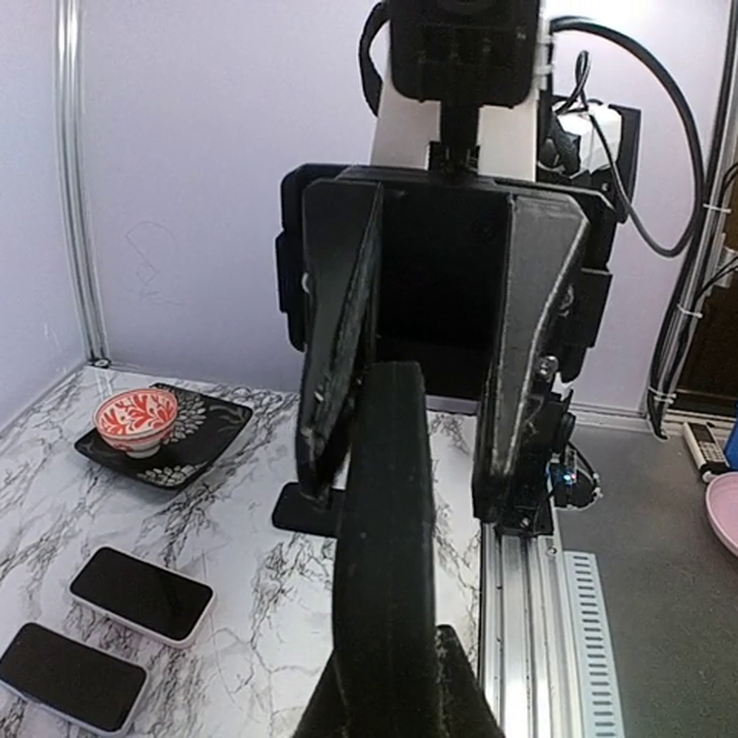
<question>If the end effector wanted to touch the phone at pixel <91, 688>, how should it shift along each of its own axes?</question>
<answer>10.1 in to the left; 11.4 in down; 5.2 in forward.</answer>
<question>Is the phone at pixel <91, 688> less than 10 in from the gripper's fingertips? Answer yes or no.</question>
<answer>No.</answer>
